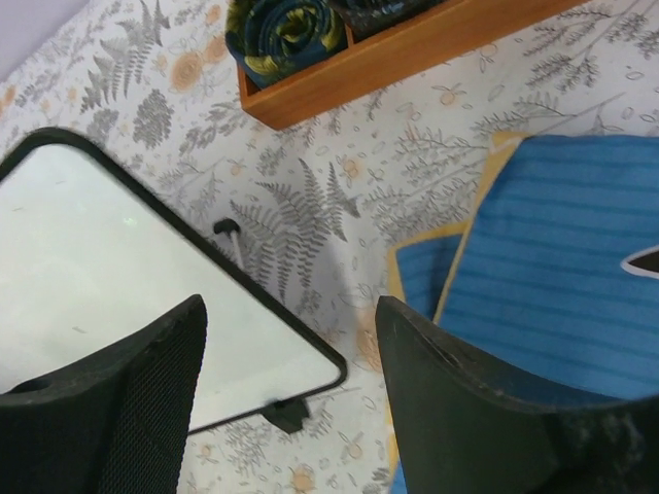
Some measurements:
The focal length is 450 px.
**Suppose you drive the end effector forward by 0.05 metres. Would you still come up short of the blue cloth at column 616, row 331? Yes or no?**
no

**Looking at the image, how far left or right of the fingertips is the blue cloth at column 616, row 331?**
right by 0.153 metres

